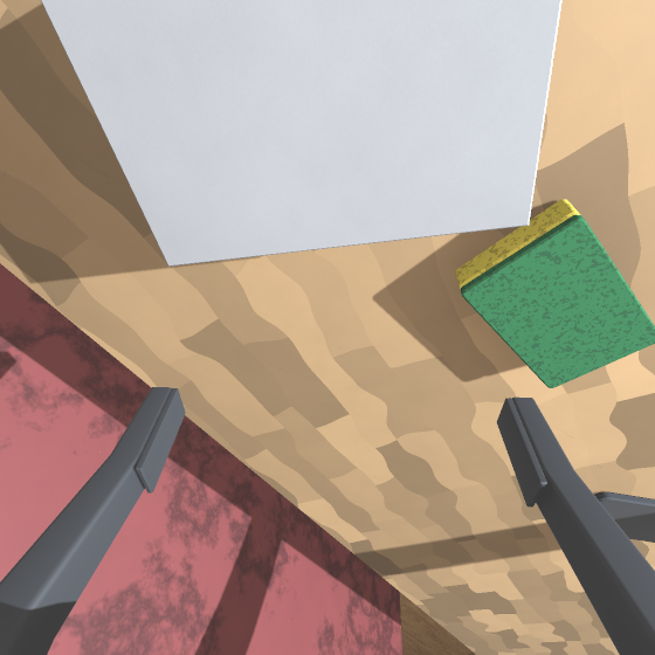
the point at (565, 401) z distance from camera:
31.6 cm.
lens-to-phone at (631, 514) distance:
39.6 cm.
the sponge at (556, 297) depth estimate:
22.6 cm.
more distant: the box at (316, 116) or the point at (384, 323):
The point at (384, 323).
